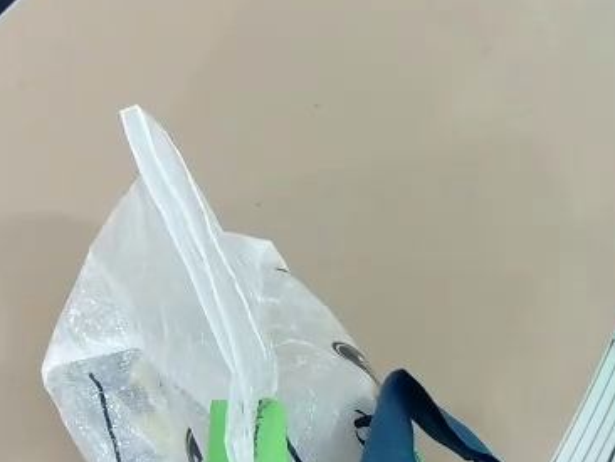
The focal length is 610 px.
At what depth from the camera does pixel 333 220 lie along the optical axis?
1.426ft

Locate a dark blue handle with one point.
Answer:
(444, 457)

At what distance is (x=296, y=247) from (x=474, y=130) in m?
0.20

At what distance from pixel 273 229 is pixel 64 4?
0.21 metres

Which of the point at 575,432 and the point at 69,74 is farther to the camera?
the point at 575,432

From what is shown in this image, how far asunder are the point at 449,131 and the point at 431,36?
0.270 feet

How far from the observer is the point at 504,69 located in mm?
523

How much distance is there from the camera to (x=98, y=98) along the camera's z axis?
36.6 cm

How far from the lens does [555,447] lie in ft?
1.74

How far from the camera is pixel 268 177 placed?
0.41 metres

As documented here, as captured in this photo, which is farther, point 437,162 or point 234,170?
point 437,162

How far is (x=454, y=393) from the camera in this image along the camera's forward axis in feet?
1.56

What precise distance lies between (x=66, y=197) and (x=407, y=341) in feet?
0.88

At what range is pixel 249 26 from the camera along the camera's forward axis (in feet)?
1.36

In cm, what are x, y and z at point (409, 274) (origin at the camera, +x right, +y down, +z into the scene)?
(7.8, 3.3, 46.1)

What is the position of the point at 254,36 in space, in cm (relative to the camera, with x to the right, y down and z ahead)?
(-3.6, -13.8, 41.6)

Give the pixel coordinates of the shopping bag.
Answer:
(170, 338)

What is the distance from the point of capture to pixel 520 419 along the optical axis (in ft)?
1.67

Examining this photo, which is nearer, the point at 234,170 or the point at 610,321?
the point at 234,170
